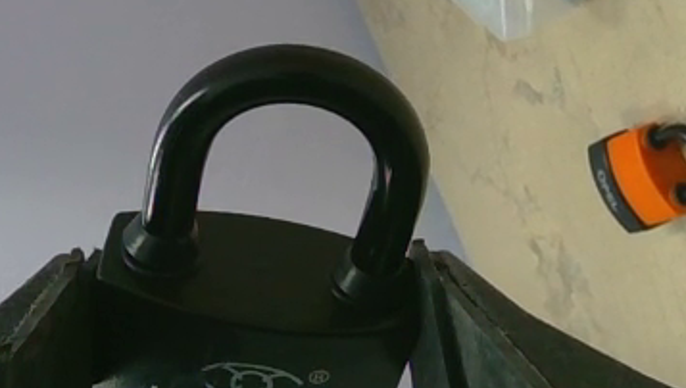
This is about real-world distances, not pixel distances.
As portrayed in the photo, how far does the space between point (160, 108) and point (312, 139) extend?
0.15 m

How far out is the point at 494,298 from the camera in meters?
0.12

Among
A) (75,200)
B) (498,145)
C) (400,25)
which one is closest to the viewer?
(498,145)

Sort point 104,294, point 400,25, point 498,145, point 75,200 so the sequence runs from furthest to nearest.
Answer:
point 75,200
point 400,25
point 498,145
point 104,294

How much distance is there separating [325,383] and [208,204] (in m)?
0.67

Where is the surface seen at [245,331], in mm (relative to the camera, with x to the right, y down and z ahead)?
(-15, 21, 129)

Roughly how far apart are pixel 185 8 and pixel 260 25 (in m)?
0.08

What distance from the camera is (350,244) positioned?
0.14 metres

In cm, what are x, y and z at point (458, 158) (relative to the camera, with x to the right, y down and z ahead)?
(9.2, -3.0, 68.8)

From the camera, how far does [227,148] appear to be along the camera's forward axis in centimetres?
79.5

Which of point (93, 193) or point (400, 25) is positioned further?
point (93, 193)

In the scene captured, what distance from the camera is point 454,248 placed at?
31.29 inches

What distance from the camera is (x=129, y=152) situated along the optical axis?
78.5 centimetres

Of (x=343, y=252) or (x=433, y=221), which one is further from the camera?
(x=433, y=221)

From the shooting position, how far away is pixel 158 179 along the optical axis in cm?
12.4

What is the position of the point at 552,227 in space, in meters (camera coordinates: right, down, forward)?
(0.133, 0.020, 0.553)

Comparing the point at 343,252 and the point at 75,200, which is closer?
the point at 343,252

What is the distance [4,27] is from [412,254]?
75.4 cm

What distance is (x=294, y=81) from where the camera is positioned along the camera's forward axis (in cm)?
11.2

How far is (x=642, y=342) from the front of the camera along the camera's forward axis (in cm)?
49.8

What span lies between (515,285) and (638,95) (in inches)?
12.38

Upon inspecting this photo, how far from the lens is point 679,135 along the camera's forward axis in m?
0.35
